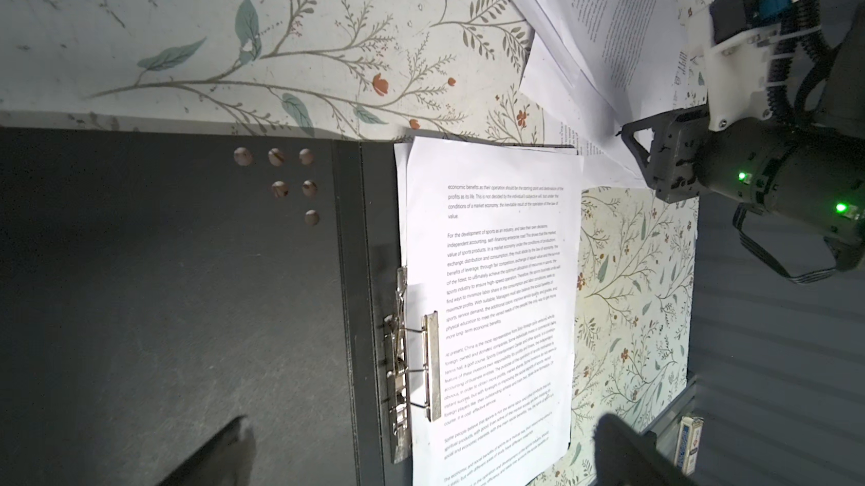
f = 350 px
Q1. After a forward step of 6 cm, would the gripper's fingertips sit beyond the metal spine clip located at (397, 370)?
A1. nope

Q2. From the paper located at (493, 201), in which camera directions and by how much does the metal spine clip located at (397, 370) lie? Left/right, up/down, forward/back please. Measure in centimetres.
A2. 7.1 cm to the left, 10.8 cm down, 4.3 cm back

